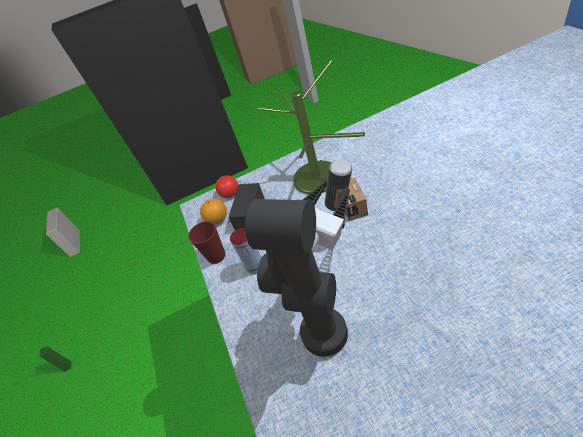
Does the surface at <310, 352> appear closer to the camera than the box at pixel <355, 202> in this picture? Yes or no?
Yes
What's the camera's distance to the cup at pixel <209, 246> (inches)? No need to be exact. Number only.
40
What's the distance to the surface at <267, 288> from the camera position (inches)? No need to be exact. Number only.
30
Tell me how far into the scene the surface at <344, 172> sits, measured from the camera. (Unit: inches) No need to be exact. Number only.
34
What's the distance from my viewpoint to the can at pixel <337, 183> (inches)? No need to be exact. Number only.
35
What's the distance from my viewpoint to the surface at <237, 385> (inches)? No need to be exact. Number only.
70
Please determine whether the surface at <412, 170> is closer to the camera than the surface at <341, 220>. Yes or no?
No
